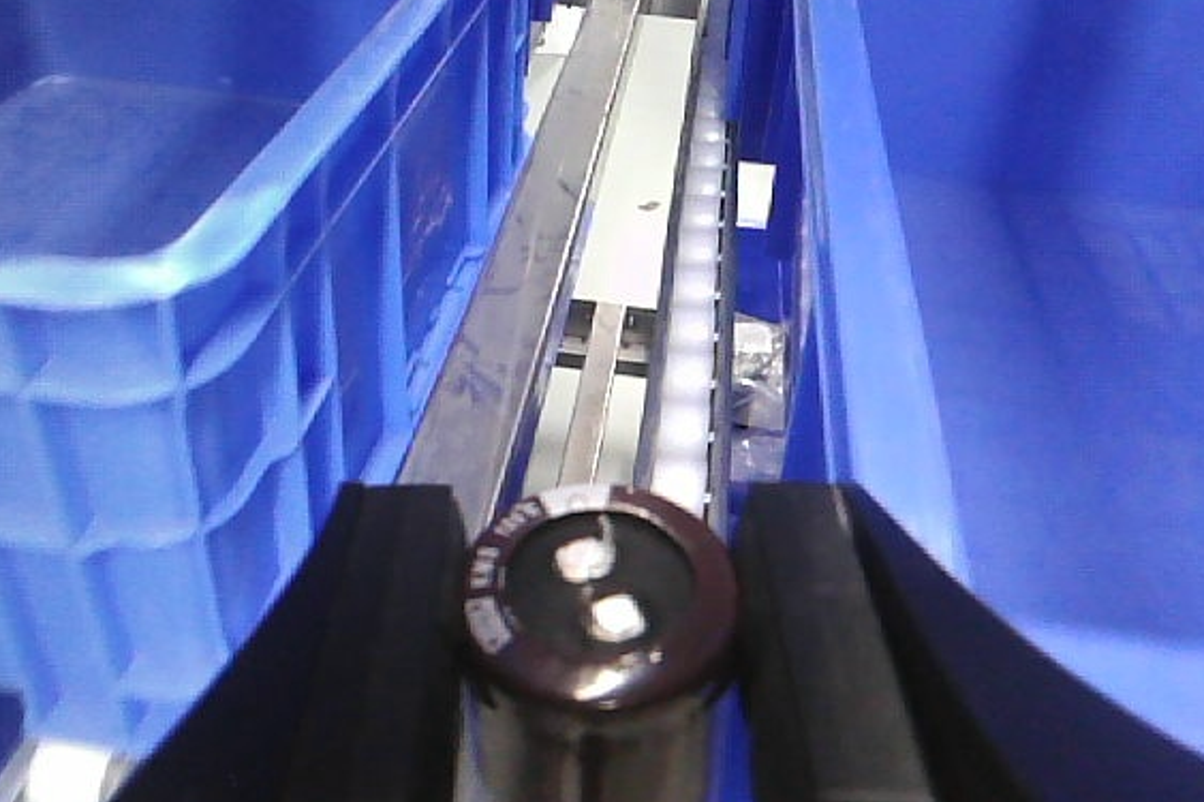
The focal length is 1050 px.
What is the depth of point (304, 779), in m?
0.071
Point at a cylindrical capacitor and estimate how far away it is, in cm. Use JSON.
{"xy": [602, 591], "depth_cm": 9.9}
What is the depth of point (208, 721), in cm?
7.7
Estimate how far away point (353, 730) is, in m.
0.076
